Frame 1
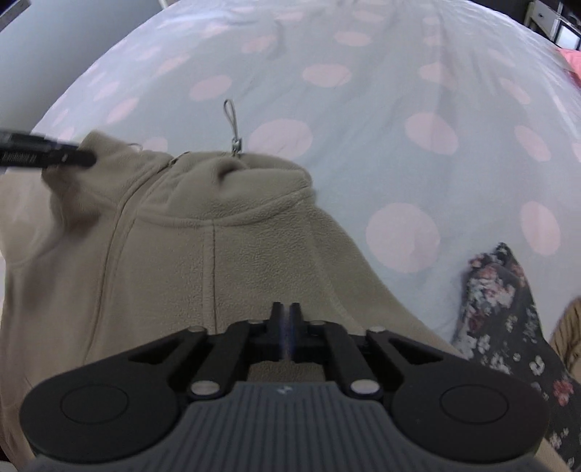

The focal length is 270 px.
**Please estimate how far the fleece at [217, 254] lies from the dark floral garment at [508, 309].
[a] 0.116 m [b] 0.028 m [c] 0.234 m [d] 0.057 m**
c

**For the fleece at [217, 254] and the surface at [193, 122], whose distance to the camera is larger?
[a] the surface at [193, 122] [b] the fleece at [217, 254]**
a

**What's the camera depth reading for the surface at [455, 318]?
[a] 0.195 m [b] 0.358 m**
a

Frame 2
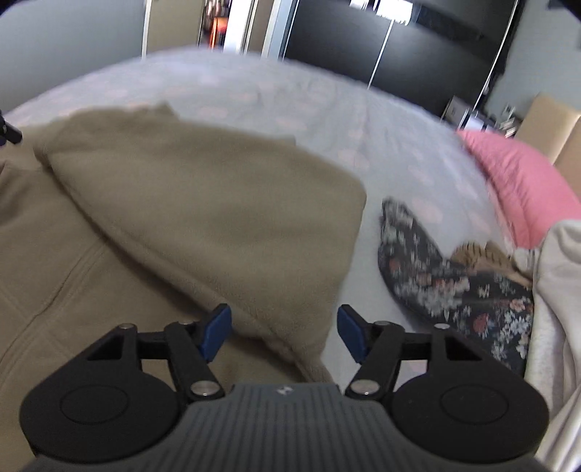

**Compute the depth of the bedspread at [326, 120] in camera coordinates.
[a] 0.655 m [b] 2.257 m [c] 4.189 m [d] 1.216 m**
a

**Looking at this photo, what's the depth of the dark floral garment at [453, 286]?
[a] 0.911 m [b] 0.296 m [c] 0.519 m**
b

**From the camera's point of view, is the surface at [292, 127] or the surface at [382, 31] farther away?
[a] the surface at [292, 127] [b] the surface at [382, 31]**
b

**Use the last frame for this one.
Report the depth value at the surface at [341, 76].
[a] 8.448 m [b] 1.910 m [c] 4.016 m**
b

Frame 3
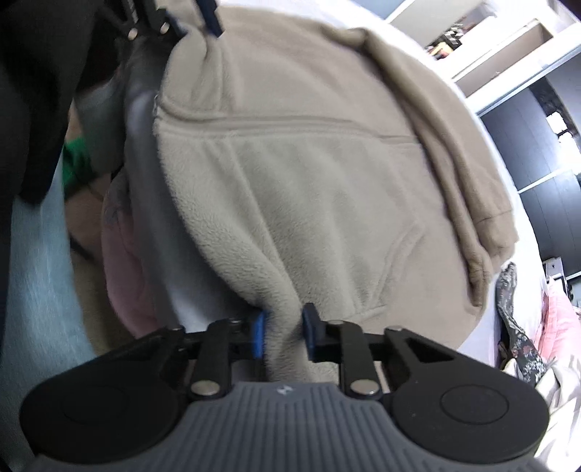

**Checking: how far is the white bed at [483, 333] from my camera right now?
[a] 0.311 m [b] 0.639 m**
a

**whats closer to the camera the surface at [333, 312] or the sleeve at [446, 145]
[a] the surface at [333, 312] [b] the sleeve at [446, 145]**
a

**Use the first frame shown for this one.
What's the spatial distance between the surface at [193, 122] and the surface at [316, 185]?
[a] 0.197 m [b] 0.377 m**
a

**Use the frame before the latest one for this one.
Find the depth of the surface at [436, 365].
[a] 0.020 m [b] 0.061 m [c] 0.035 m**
b

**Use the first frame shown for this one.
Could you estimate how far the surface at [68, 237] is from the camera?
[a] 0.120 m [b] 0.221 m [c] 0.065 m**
b

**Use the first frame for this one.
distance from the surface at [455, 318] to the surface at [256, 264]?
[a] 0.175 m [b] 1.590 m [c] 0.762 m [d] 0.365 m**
a

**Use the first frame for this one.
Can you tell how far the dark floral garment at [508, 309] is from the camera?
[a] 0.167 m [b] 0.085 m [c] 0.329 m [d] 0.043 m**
a

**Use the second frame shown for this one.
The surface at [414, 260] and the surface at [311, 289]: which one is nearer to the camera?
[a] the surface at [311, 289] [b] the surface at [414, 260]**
a

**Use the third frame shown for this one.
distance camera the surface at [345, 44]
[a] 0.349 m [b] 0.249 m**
a

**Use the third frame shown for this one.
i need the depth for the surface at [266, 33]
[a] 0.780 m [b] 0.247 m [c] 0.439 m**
b

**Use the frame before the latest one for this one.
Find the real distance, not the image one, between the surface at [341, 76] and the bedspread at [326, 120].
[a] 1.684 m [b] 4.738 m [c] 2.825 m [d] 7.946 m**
a

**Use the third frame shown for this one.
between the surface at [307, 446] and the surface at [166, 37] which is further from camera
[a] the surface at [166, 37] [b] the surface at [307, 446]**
a

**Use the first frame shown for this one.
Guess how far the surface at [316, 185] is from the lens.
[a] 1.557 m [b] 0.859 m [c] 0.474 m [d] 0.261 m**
d

